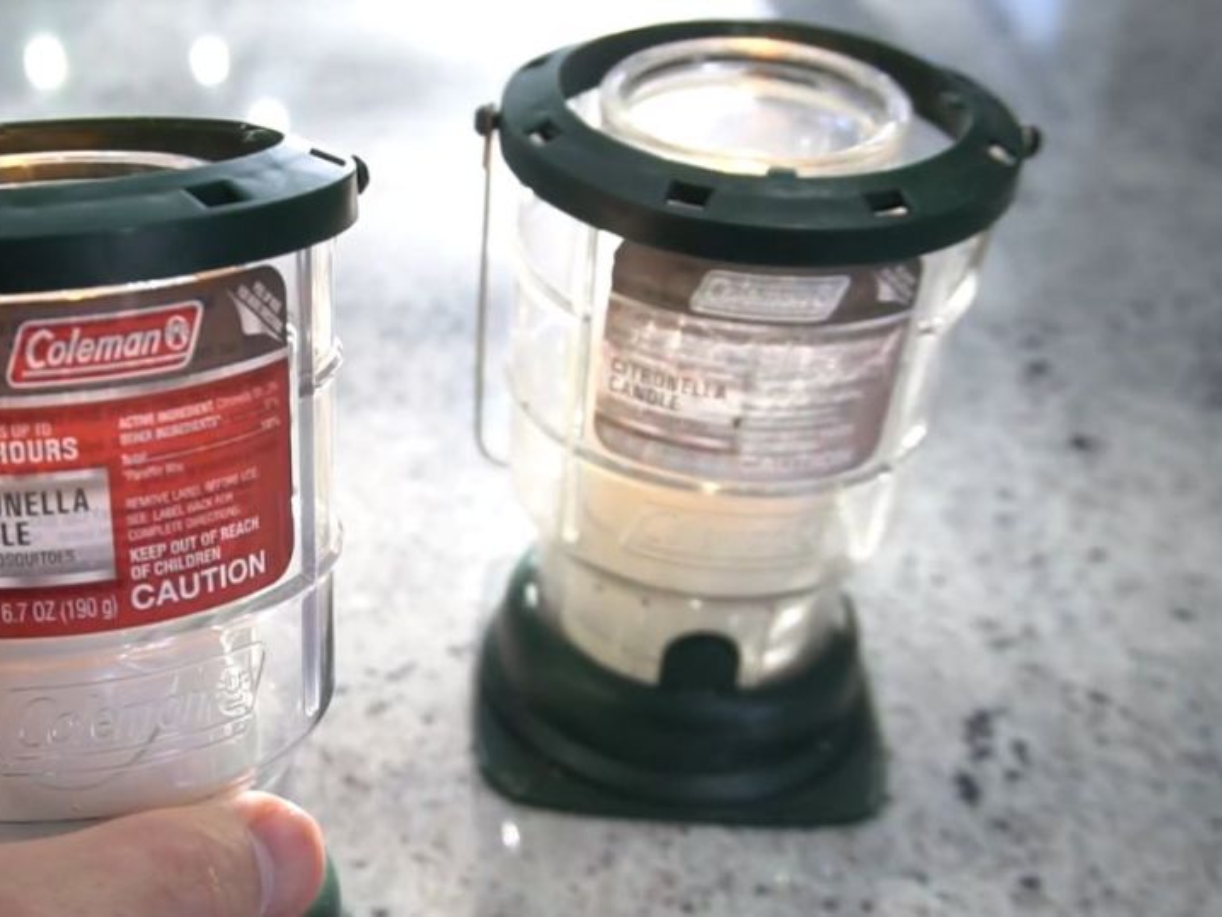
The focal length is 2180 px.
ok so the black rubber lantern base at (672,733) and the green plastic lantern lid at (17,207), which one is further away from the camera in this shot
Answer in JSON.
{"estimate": "black rubber lantern base"}

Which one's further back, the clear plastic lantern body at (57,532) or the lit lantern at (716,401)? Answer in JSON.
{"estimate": "lit lantern"}

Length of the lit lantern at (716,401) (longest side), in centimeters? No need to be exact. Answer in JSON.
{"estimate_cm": 17}

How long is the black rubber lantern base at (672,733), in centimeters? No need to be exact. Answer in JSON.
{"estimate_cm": 9}

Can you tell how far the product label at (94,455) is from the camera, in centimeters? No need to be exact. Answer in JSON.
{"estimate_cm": 35}

